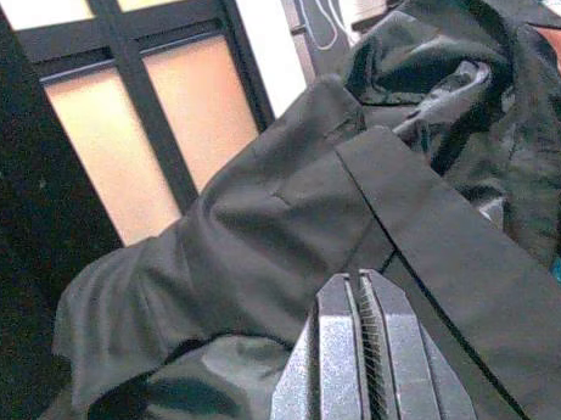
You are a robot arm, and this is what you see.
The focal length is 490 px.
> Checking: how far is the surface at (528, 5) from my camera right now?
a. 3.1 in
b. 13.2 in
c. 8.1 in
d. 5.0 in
b
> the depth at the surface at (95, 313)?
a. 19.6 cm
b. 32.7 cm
b
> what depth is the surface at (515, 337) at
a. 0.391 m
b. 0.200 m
b
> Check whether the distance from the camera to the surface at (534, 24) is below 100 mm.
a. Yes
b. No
b
